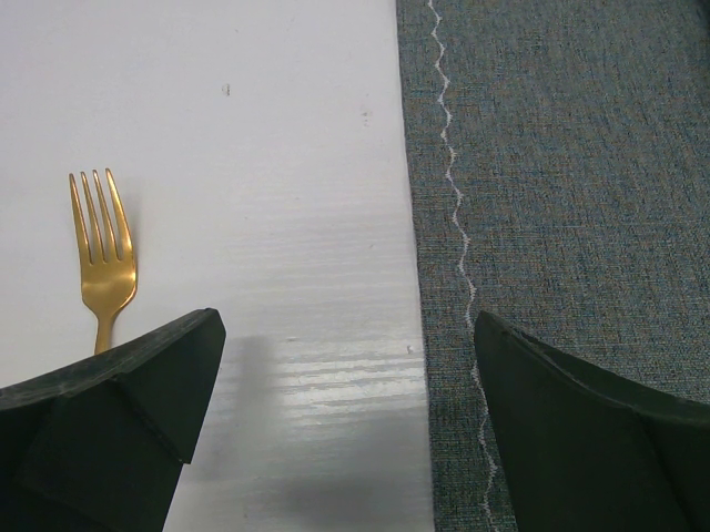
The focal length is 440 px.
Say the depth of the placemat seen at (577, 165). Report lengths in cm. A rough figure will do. I'd say 20 cm.
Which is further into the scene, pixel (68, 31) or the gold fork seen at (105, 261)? Pixel (68, 31) is further away.
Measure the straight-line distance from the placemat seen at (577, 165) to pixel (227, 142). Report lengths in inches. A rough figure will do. Roughly 7 in.
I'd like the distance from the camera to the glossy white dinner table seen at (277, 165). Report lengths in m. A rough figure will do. About 0.21 m from the camera.
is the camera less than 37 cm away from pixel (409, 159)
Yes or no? yes
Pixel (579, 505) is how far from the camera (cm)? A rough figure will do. That's 8 cm.
